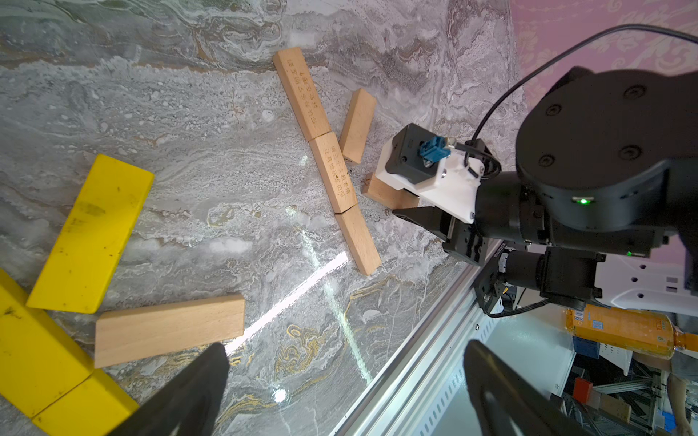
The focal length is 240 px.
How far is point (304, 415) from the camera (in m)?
0.25
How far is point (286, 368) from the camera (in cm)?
24.0
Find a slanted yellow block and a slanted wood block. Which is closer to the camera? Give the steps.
Slanted yellow block: pixel (73, 280), depth: about 14.7 cm
Slanted wood block: pixel (360, 117), depth: about 26.6 cm
Depths: 14.7 < 26.6
Answer: slanted yellow block
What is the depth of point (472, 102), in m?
0.41
